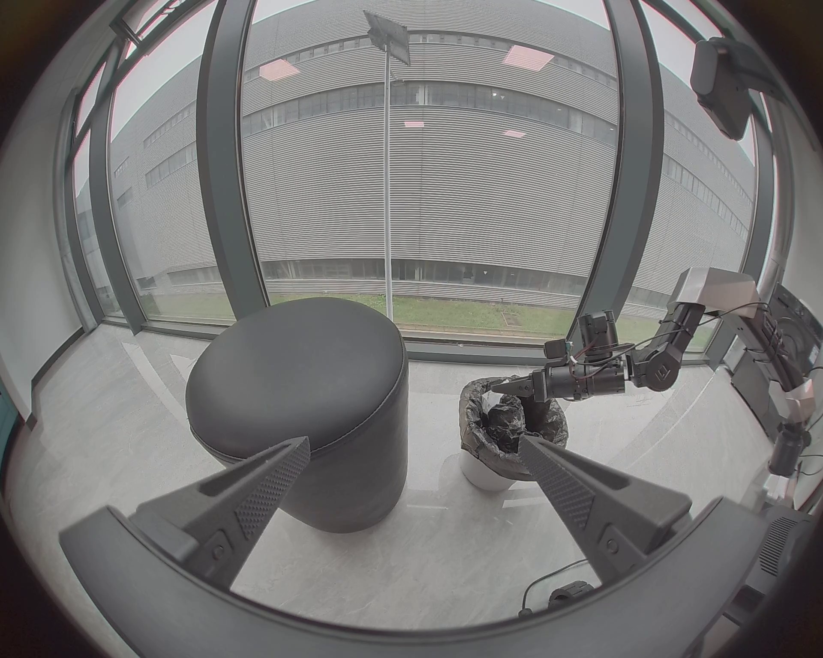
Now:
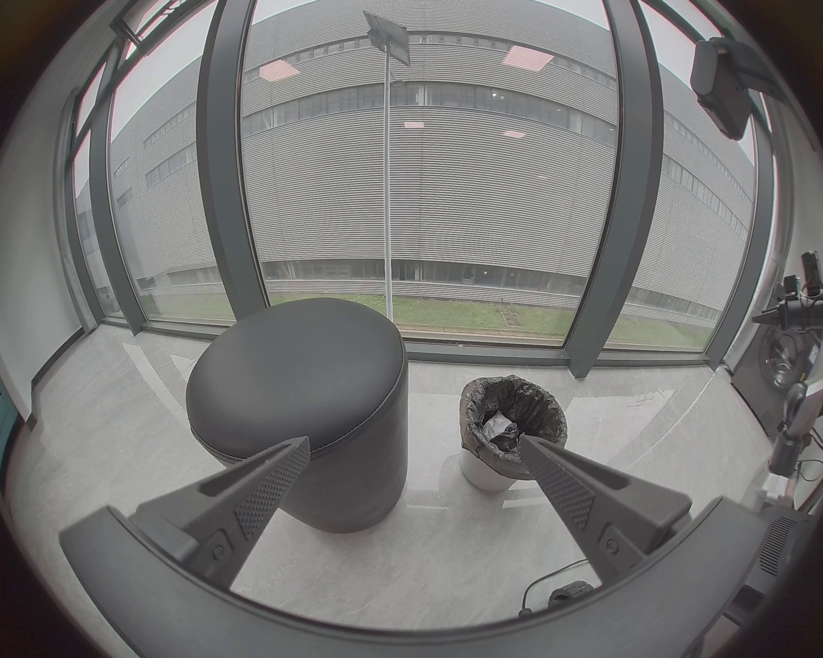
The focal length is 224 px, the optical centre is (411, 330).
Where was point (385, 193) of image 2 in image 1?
[385, 192]
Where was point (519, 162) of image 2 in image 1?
[520, 162]
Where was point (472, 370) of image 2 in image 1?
[472, 370]
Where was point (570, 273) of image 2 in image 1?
[570, 273]
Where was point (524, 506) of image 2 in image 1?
[524, 506]
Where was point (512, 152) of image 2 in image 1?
[513, 152]
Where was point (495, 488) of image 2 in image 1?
[495, 488]
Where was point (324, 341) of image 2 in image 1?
[324, 340]
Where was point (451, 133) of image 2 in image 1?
[451, 133]
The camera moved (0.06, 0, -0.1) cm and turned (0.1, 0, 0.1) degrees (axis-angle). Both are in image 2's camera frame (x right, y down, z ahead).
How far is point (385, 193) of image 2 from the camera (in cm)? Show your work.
In image 1: (385, 192)
Lens distortion: too large to triangulate
Estimated depth ≈ 66.5 cm
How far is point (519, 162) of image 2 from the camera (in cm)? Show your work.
In image 1: (520, 162)
Lens distortion: too large to triangulate
Estimated depth ≈ 57.1 cm
